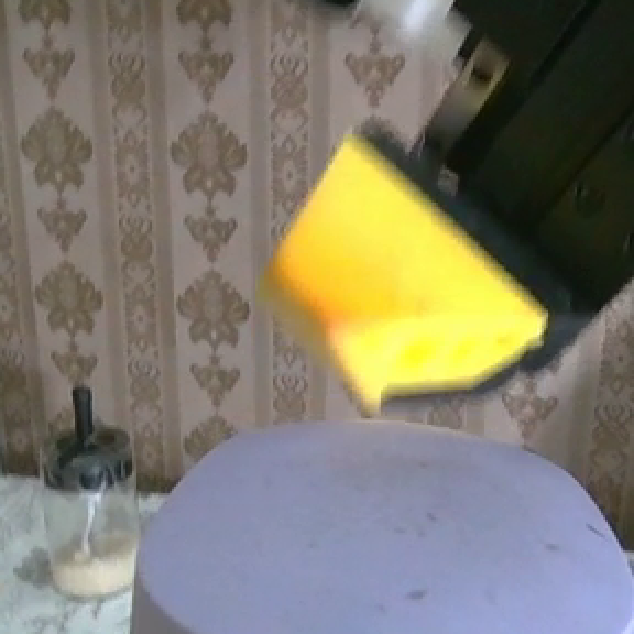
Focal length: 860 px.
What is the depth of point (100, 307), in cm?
78.5
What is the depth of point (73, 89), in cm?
72.9
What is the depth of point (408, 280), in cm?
15.0
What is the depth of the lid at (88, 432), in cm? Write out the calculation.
Real size ≈ 6.8 cm
Edges: (88, 390), (88, 489)
Size in pixels = 489 − 390 = 99 px
Depth = focal length × real size ÷ size in pixels = 860 × 6.8 ÷ 99 = 59.1 cm
